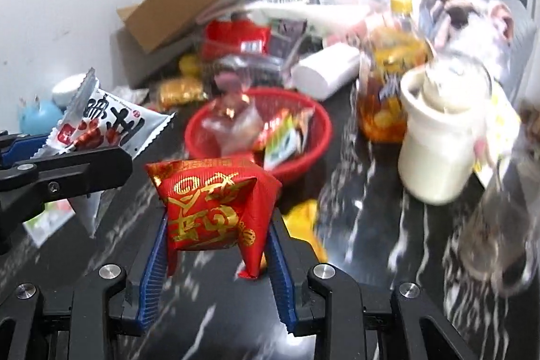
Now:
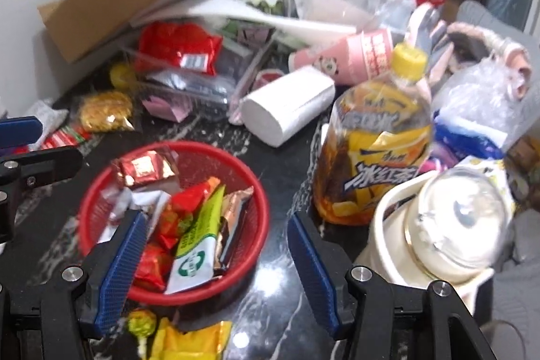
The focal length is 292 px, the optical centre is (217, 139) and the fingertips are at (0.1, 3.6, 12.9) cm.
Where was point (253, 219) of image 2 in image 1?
[319, 128]
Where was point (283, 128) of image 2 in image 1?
[328, 84]
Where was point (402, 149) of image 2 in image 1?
[411, 58]
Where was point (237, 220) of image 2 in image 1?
[307, 129]
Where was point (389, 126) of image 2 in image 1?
[399, 45]
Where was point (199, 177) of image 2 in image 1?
[274, 110]
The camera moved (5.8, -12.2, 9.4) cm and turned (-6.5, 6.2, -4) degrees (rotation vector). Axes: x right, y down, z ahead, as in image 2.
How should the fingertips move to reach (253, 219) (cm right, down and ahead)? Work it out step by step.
Match in image 1: (319, 128)
Lens distortion: small
With the camera's turn undone = (319, 128) rotated by (6.5, -6.2, 4) degrees = (287, 101)
Shift in y = 101 - 219 = -118 px
Pixels from centre = 101 - 139 = -38 px
Depth = (focal length × move down - pixels from centre × move ahead) / shift = (292 × (-12.2) - (-38) × 9.4) / (-118) = (-3562.4 - (-357.2)) / (-118) = -3205.2 / (-118) = 27.2 cm
Right of the camera ≈ 3.4 cm
Down from the camera ≈ 7.6 cm
From the fingertips = (right, down, depth) - fingertips = (3.4, 7.6, 27.2) - (0.1, 3.6, 12.9) = (3.3, 4.0, 14.3) cm
Would closing now pinch that exact spot? no
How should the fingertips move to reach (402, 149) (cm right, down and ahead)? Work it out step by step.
Match in image 1: (411, 58)
Lens distortion: too large to triangulate
Estimated depth ≈ 20.4 cm
Right of the camera ≈ 15.1 cm
Down from the camera ≈ 0.8 cm
From the fingertips = (right, down, depth) - fingertips = (15.1, 0.8, 20.4) - (0.1, 3.6, 12.9) = (15.0, -2.8, 7.5) cm
Would closing now pinch that exact spot? no
